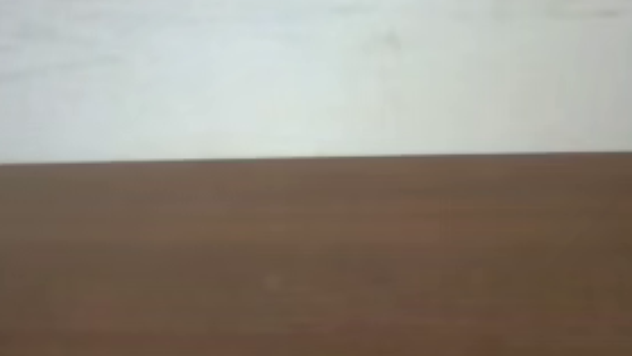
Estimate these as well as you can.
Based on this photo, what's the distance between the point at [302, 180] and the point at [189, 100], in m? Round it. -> 0.13 m
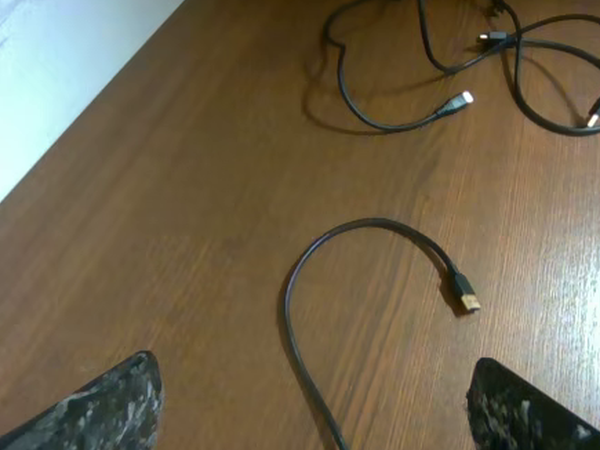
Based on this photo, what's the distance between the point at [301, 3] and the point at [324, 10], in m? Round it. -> 0.04 m
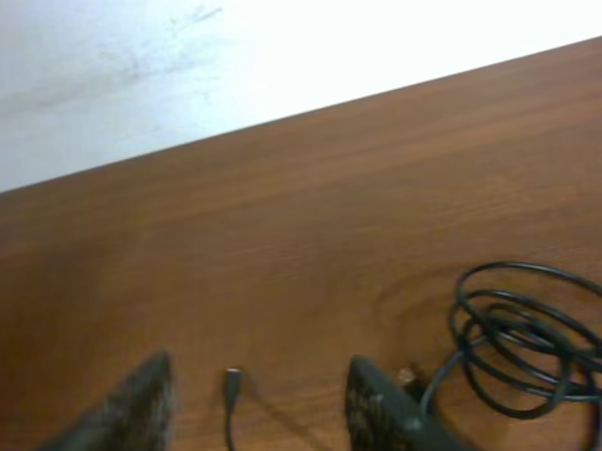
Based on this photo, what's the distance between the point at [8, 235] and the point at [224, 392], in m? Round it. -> 0.44 m
